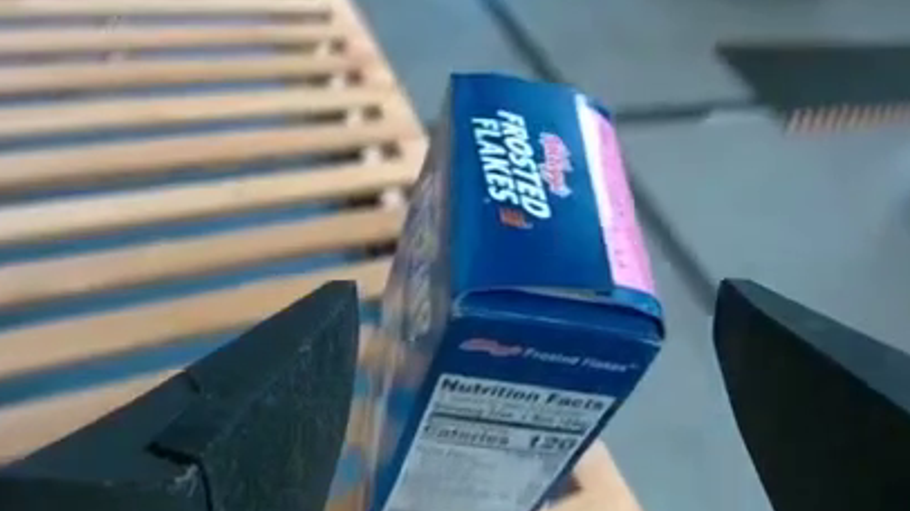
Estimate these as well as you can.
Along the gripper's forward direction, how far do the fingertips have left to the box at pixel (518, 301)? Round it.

2 centimeters

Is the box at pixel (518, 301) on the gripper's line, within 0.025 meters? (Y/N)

Y

